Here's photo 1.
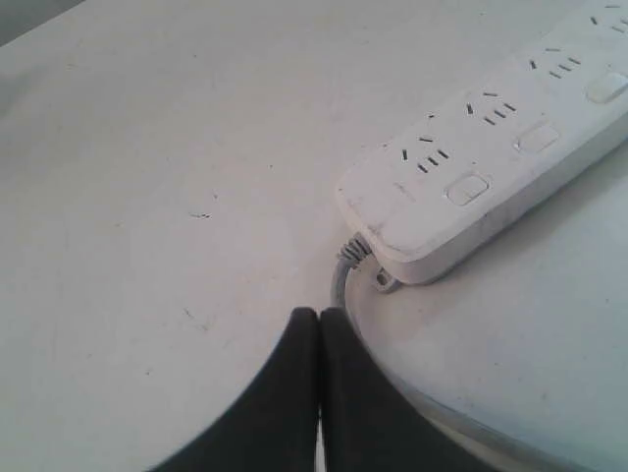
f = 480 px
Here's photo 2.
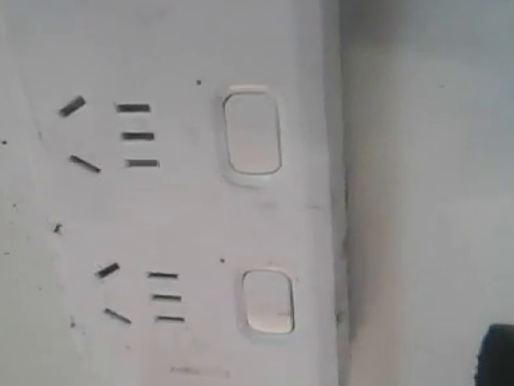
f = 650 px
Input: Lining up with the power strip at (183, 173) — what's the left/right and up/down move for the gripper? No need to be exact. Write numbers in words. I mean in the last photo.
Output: ten millimetres to the left, then twenty-seven millimetres up
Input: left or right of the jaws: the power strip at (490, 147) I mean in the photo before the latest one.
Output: right
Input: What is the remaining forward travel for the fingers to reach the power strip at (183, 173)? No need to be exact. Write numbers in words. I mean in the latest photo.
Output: thirty-two millimetres
